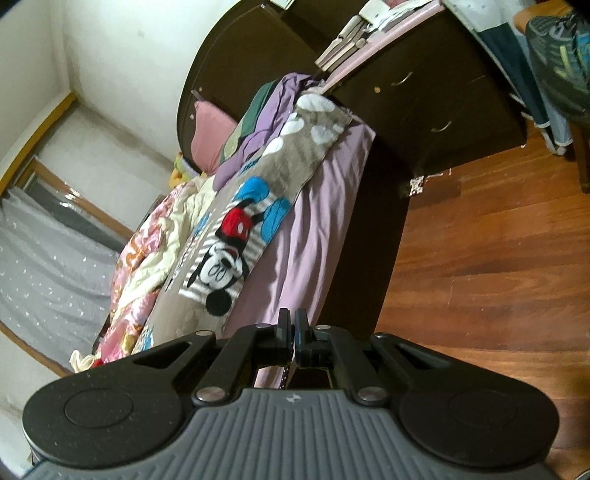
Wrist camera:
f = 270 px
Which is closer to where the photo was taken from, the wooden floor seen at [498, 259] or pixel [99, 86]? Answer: the wooden floor seen at [498, 259]
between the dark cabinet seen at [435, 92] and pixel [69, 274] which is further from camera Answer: pixel [69, 274]
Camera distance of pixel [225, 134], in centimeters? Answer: 132.1cm
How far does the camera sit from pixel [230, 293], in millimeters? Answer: 602mm
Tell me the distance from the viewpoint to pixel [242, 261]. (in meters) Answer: 0.628m
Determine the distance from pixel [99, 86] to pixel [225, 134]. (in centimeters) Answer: 151.1cm
